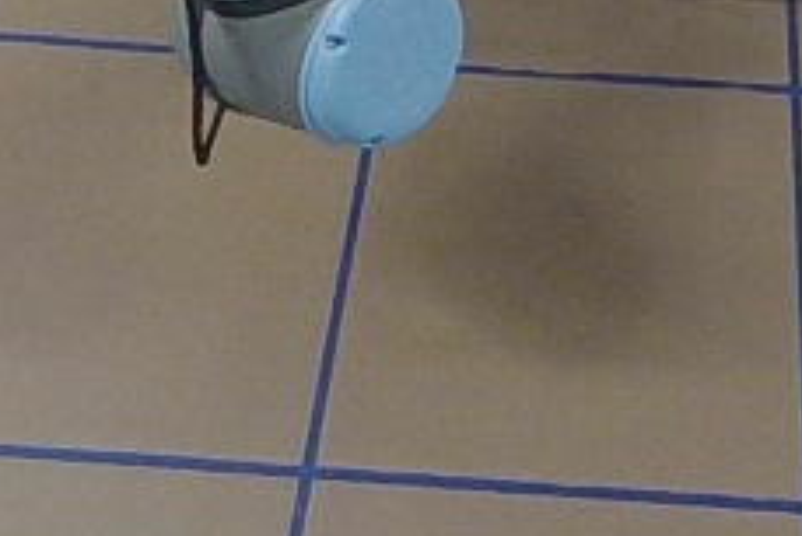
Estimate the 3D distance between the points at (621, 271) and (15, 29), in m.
0.645
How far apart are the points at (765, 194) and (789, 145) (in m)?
0.059
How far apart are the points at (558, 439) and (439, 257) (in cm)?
19.5
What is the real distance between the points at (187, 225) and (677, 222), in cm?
43.7
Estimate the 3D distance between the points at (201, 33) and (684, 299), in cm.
49.0
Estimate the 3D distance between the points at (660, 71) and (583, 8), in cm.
10.8
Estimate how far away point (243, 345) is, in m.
1.085
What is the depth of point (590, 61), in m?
1.260
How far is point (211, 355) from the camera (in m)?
1.078
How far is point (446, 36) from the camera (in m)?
0.791
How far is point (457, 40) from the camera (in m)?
0.799
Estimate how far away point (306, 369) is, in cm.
107.6
